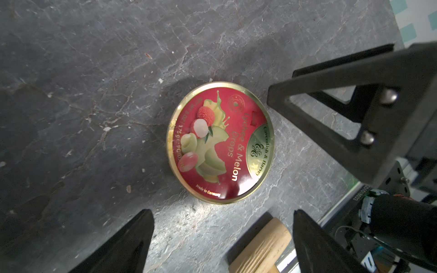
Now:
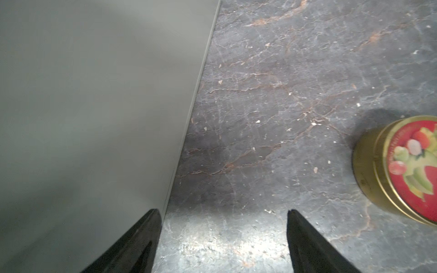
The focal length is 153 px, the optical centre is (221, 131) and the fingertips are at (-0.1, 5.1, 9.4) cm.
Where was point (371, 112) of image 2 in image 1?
[177, 85]
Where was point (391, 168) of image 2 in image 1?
[181, 165]
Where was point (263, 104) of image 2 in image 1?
[2, 131]
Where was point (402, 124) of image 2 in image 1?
[184, 103]
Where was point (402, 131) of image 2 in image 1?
[184, 113]
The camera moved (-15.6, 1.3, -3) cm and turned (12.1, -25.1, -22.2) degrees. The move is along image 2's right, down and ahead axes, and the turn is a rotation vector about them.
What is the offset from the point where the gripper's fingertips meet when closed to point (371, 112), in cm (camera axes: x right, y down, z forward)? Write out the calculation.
In image 1: (177, 85)
Lens distortion: small
Without the rotation = (177, 85) rotated by (-12.1, 25.1, 22.2) degrees = (258, 119)
Shift in x = 258 - 371 = -113 px
Pixels from centre = 258 - 221 = 37 px
Depth = (focal length · move right - pixels from centre · move ahead) / shift = (153 · (-15.6) - 37 · (-3)) / (-113) = (-2386.8 - (-111)) / (-113) = -2275.8 / (-113) = 20.1 cm
Right of the camera = (x - centre x) · depth / focal length = (371 - 221) · 20.1 / 153 = 19.7 cm
Down from the camera = (y - centre y) · depth / focal length = (112 - 131) · 20.1 / 153 = -2.5 cm
Offset = (right, down, depth) - fingertips = (19.7, -2.5, 20.1) - (-0.1, 5.1, 9.4) = (19.8, -7.6, 10.7) cm
Between the fingers? no
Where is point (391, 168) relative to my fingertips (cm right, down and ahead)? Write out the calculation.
In image 1: (181, 165)
Lens distortion: small
Without the rotation = (181, 165) rotated by (-12.1, 25.1, 22.2) degrees = (231, 193)
Shift in x = 231 - 391 = -160 px
Pixels from centre = 231 - 221 = 10 px
Depth = (focal length · move right - pixels from centre · move ahead) / shift = (153 · (-15.6) - 10 · (-3)) / (-160) = (-2386.8 - (-30)) / (-160) = -2356.8 / (-160) = 14.7 cm
Right of the camera ≈ 16.4 cm
Down from the camera ≈ 3.3 cm
Offset = (right, down, depth) - fingertips = (16.4, 3.3, 14.7) - (-0.1, 5.1, 9.4) = (16.5, -1.8, 5.3) cm
Between the fingers? no
